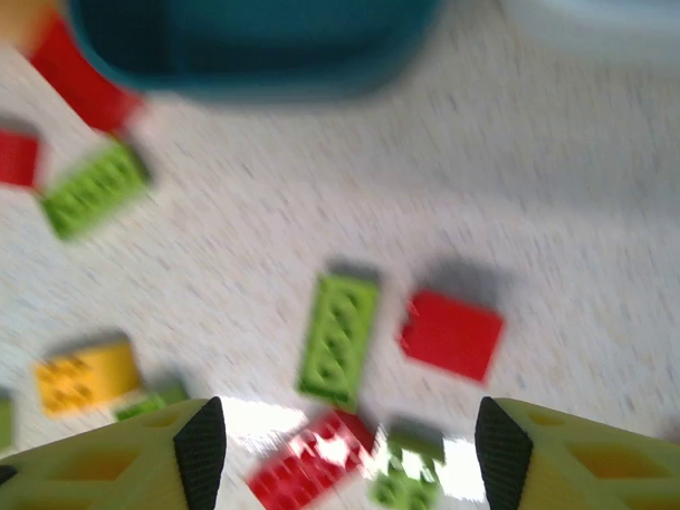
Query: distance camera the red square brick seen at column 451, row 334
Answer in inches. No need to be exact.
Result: About 8 in from the camera.
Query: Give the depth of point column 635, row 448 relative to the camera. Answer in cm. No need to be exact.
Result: Close to 7 cm.
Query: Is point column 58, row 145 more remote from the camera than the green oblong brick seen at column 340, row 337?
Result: yes
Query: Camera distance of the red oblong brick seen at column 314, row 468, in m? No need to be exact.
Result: Estimated at 0.22 m.
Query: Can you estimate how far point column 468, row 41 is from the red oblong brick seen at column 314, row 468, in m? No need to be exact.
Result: They're about 0.23 m apart.
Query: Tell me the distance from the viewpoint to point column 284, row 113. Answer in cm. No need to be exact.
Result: I'd estimate 24 cm.
